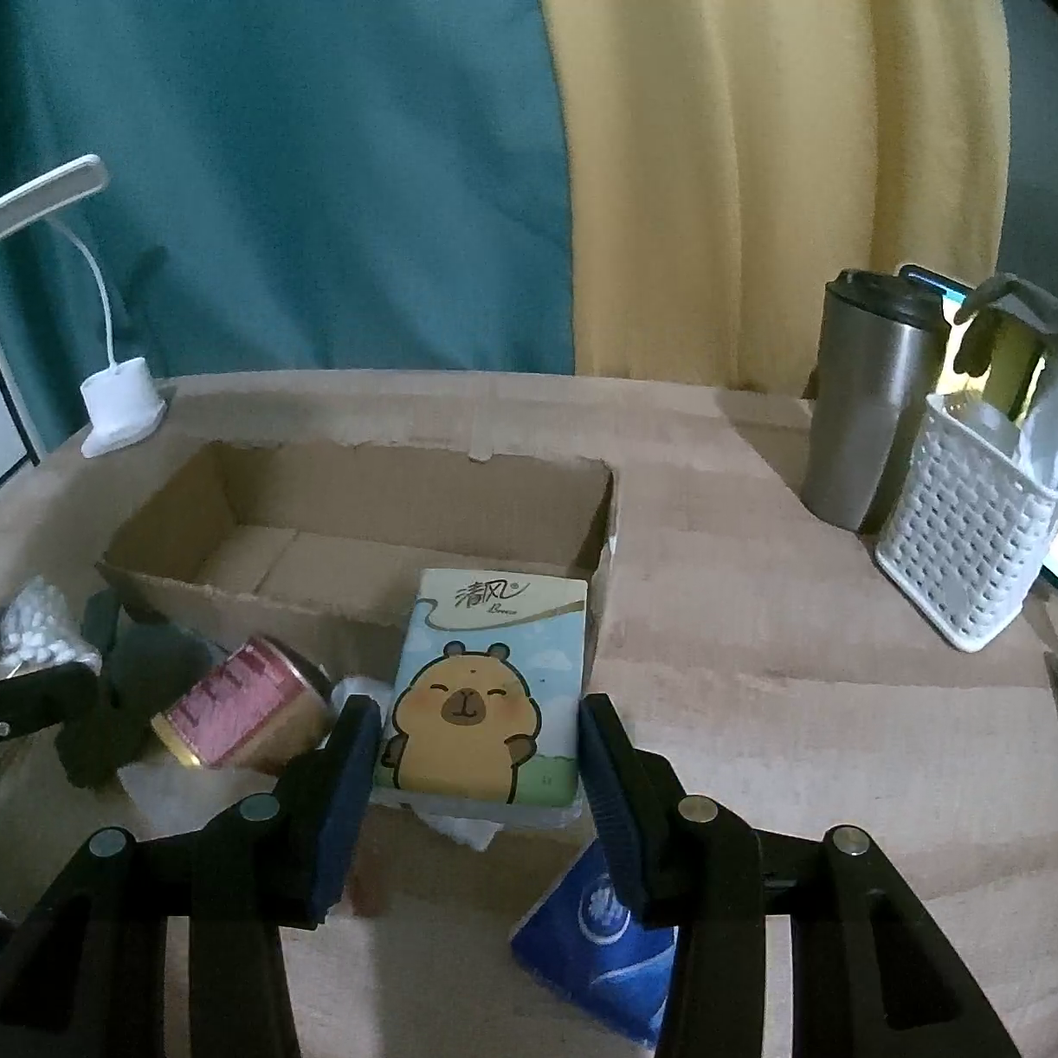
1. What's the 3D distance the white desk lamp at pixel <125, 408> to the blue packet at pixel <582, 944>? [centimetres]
Around 63.2 centimetres.
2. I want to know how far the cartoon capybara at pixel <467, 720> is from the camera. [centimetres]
I'd estimate 11.4 centimetres.
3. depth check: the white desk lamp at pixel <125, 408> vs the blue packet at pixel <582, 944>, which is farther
That's the white desk lamp.
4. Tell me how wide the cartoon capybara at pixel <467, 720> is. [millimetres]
About 33 millimetres, judging by the image.
